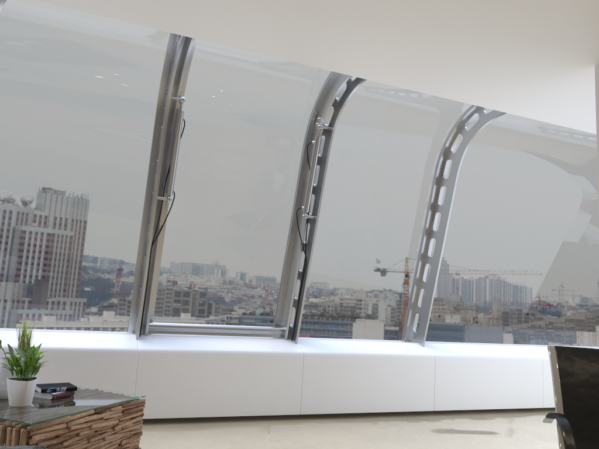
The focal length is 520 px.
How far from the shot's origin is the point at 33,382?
10.1 feet

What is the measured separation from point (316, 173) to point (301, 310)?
1.39m

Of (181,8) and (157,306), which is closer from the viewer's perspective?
(181,8)

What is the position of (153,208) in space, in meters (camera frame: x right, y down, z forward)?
(-1.27, -0.14, 4.51)

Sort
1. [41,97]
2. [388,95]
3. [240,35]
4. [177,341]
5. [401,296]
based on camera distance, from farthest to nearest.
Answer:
[401,296]
[388,95]
[177,341]
[41,97]
[240,35]

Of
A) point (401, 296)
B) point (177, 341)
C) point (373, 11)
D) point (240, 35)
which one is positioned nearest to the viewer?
point (373, 11)

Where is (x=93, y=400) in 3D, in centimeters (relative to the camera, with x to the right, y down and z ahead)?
(-131, 112, 329)

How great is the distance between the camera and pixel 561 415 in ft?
8.28

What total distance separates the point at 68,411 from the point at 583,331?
664 cm

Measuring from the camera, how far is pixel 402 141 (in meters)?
5.56

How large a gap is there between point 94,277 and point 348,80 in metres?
2.94

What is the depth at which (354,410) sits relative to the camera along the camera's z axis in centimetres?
517

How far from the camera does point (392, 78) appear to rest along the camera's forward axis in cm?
409

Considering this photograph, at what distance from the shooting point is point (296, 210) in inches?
208

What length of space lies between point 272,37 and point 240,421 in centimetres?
335

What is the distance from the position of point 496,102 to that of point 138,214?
3331 mm

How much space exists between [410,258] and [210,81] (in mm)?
2938

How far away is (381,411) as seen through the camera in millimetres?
5278

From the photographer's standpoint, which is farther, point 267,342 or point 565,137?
point 565,137

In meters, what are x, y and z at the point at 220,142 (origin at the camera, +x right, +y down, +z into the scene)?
(-0.76, -0.78, 4.94)

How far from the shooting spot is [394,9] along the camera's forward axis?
3138 mm

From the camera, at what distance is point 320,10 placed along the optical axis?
319 cm
